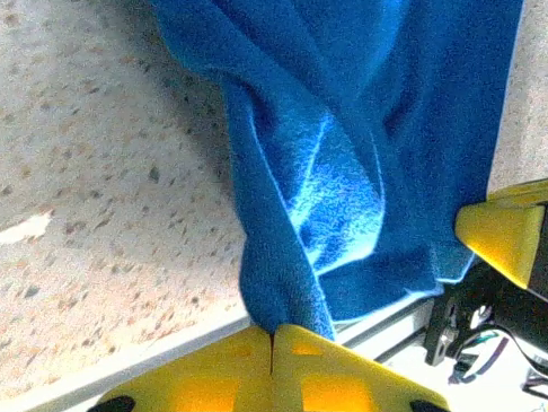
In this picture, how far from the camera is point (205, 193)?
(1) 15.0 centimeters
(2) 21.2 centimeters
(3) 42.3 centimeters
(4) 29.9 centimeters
1
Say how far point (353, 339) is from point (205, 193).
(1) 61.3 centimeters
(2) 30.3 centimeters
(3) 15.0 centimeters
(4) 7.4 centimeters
3
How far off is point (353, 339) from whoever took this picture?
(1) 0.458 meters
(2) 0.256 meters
2
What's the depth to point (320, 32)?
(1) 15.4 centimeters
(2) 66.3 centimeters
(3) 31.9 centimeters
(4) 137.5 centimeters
1
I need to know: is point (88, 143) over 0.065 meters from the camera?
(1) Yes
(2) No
1
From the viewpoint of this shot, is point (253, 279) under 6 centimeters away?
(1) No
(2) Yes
1
